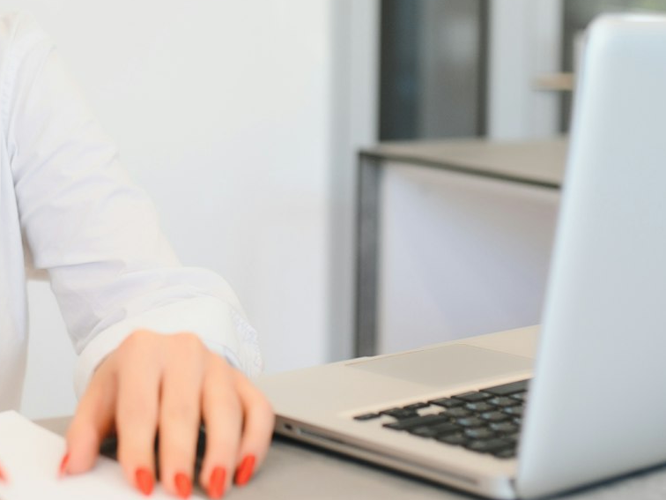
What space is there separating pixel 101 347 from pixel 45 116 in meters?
0.45

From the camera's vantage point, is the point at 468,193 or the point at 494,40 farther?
the point at 494,40

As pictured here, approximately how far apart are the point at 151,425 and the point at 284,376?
23cm

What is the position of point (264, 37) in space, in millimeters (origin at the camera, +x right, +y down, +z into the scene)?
(-161, -508, 3245)

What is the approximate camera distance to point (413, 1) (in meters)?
3.55

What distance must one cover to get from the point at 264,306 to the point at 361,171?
0.41m

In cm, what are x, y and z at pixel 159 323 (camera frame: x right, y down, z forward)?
(-14, 6, 108)

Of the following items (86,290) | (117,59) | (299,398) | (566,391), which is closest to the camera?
(566,391)

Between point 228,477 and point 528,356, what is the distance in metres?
0.38

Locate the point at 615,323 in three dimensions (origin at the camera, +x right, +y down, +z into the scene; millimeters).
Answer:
(152, 39, 785)

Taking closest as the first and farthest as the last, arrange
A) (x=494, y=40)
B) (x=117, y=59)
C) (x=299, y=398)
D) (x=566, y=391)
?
(x=566, y=391), (x=299, y=398), (x=117, y=59), (x=494, y=40)

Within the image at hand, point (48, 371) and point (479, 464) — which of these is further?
point (48, 371)

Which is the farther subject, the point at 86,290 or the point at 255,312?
the point at 255,312

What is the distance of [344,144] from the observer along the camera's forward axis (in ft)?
11.2

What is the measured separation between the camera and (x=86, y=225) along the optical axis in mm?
1431

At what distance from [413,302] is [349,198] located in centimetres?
34

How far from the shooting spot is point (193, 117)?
3184mm

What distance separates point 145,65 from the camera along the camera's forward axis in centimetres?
310

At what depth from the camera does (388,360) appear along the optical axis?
3.74 ft

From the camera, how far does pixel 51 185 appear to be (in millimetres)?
1471

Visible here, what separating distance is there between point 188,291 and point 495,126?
251 cm

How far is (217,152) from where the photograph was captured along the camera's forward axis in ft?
10.6

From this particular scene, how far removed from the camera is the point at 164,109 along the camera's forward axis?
10.3 ft
